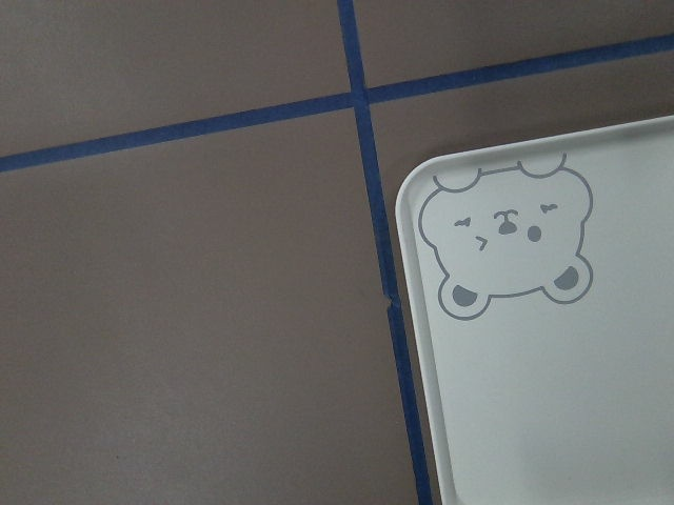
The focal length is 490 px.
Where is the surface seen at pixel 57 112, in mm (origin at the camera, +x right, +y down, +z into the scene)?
(-186, -95, 325)

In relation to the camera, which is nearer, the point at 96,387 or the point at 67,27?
the point at 67,27

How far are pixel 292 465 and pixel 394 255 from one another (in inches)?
6.55

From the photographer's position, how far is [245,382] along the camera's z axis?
0.342 m

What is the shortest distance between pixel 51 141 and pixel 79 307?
11.4cm

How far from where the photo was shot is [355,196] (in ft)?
1.062

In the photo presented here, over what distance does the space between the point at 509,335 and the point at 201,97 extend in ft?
0.845

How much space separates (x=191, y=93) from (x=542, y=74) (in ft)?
0.742

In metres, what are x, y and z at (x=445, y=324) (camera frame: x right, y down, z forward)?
(0.073, 0.047, 0.329)

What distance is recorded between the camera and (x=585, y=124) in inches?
12.32

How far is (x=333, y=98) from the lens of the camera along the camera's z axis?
12.47 inches

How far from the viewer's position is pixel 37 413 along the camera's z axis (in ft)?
1.152

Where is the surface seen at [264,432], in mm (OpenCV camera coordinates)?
(-51, 125, 346)

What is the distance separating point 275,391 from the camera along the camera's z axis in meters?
0.342

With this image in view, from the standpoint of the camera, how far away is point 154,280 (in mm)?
336

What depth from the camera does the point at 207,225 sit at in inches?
13.00

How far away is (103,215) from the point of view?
1.089 feet

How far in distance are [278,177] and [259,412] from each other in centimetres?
16.5

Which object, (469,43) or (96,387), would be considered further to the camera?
(96,387)

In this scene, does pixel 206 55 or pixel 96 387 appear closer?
pixel 206 55

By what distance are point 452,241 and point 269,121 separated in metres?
0.144
